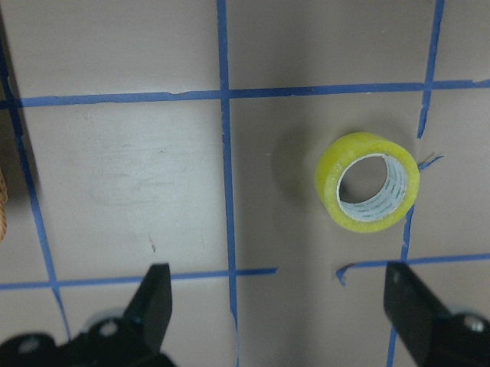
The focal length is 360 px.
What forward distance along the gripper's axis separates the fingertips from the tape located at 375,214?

about 27.0 cm

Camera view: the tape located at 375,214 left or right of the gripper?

right

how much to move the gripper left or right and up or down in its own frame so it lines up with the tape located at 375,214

right: 13.2 cm, then down: 5.6 cm

